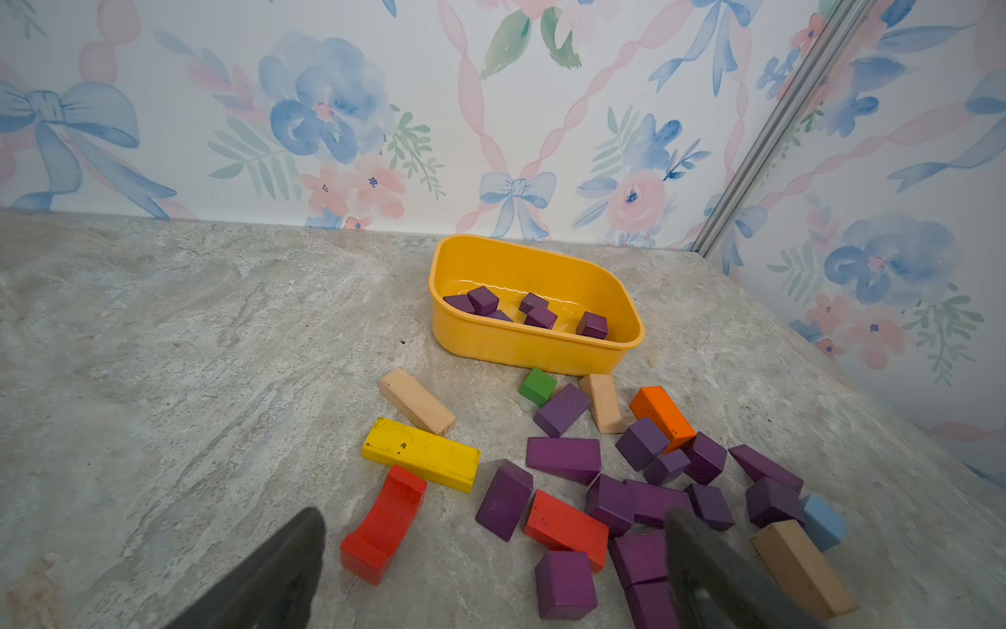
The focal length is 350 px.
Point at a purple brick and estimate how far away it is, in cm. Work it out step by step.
Location: (504, 503)
Endpoints: (487, 491), (524, 509)
Size in the image = √((524 − 487)² + (509 − 491)²) = 41 px
True size ≈ 3.0 cm
Distance = focal length × true size ÷ size in the image = 350 × 3.0 ÷ 41 = 25.6 cm
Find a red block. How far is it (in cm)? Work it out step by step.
Location: (368, 546)
Endpoints: (367, 515), (404, 535)
Size in the image = √((404 − 367)² + (535 − 515)²) = 42 px
True size ≈ 2.8 cm
Distance = focal length × true size ÷ size in the image = 350 × 2.8 ÷ 42 = 23.3 cm
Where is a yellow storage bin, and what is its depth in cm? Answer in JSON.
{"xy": [473, 260], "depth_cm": 46.8}
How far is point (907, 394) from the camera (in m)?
0.552
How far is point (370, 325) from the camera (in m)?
0.386
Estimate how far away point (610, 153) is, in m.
0.628
